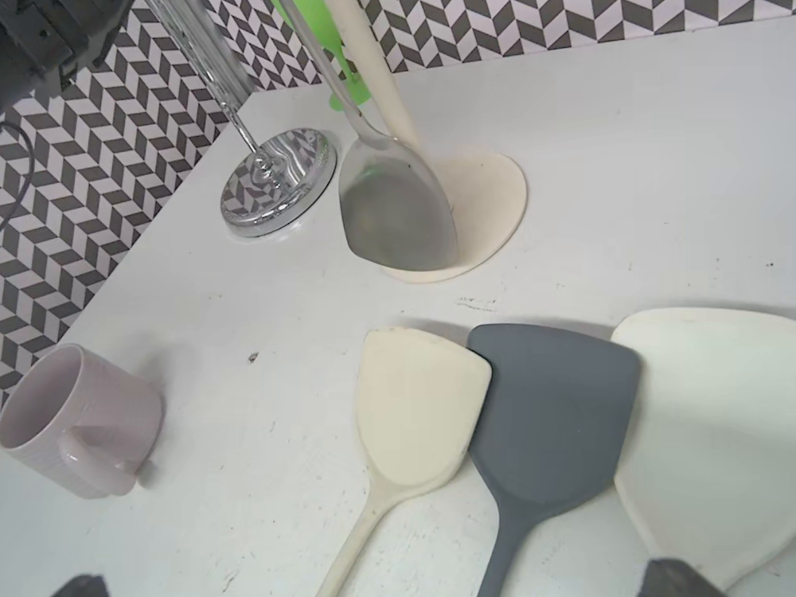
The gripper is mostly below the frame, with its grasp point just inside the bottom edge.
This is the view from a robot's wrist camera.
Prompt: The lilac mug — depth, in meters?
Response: ~0.41 m

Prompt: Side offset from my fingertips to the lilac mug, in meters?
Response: 0.20 m left

